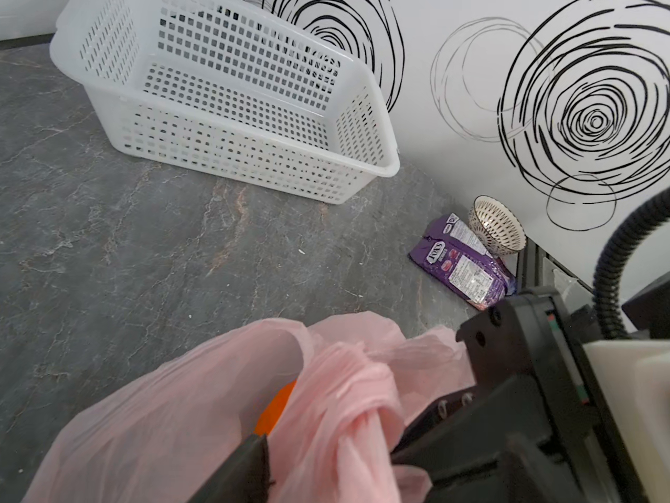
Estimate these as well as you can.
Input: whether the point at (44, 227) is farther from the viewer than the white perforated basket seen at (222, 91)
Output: No.
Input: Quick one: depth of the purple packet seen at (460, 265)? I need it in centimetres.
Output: 51.6 centimetres.
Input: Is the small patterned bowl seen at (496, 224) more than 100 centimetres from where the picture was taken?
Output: No.
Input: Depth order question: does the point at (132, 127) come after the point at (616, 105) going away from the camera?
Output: No.
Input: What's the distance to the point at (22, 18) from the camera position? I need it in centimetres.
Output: 47.9 centimetres.
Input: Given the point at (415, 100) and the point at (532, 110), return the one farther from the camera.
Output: The point at (415, 100).
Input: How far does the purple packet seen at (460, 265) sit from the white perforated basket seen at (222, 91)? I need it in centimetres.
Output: 43.5 centimetres.
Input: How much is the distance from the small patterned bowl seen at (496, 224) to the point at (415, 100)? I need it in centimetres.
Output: 27.6 centimetres.
